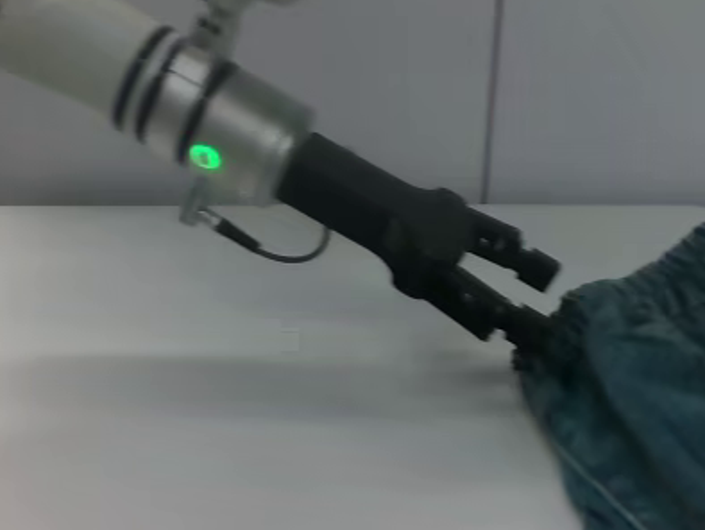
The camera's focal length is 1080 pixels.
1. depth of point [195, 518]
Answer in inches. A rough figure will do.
roughly 17 inches
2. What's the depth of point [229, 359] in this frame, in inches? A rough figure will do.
roughly 23 inches
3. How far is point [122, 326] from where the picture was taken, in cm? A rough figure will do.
roughly 62 centimeters
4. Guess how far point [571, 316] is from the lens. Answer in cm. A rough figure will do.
roughly 54 centimeters
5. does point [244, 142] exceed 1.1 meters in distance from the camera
no
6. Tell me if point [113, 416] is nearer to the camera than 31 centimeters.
no
